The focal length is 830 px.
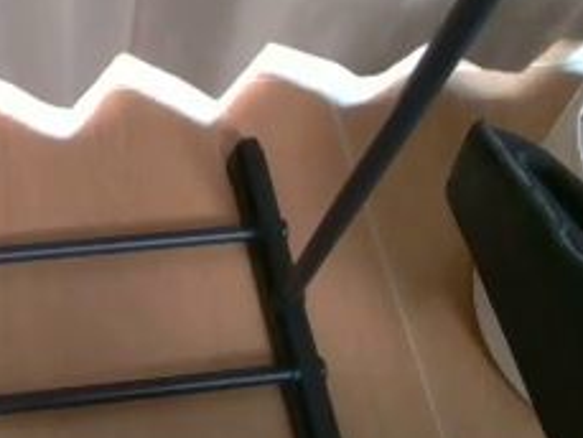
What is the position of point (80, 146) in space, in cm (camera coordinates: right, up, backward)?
(-25.2, 8.9, -98.7)

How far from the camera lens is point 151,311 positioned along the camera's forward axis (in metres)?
0.898

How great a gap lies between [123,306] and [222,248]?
137mm

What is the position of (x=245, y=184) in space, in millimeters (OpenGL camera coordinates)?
(-55, 41, -990)

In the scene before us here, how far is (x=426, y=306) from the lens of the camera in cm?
99.3

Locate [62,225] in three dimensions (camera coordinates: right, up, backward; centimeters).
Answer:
(-25.7, -0.6, -92.6)

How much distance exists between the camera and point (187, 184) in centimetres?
99.5

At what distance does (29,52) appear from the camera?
0.878 meters

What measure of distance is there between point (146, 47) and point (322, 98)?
0.831ft

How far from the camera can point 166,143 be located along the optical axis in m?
1.020

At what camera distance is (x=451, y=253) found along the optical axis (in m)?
1.042

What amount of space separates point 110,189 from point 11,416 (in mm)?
292

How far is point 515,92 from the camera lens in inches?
47.30

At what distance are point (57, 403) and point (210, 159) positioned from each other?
358 millimetres

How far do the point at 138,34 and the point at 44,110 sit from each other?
147 millimetres

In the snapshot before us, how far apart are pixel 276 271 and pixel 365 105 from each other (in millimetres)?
307

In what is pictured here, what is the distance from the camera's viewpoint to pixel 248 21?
949mm

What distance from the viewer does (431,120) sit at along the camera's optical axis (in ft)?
3.753
